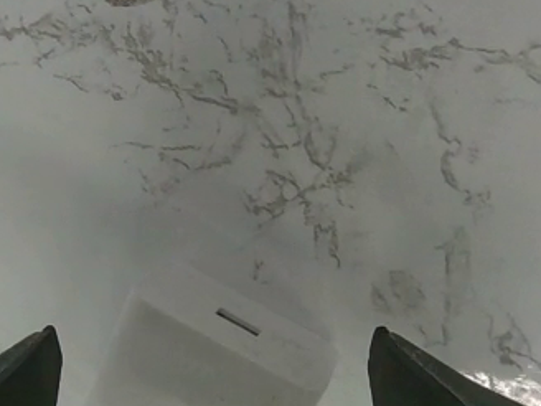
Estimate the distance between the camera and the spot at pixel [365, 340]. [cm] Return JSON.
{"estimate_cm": 17.3}

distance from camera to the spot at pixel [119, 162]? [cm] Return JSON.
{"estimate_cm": 18.2}

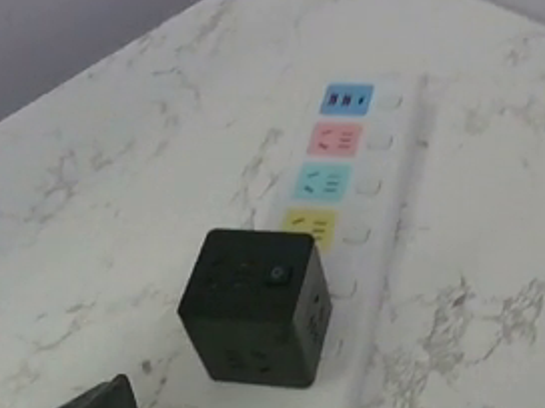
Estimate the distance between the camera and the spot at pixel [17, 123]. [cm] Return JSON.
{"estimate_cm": 66.8}

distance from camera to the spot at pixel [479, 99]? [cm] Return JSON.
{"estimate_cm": 59.0}

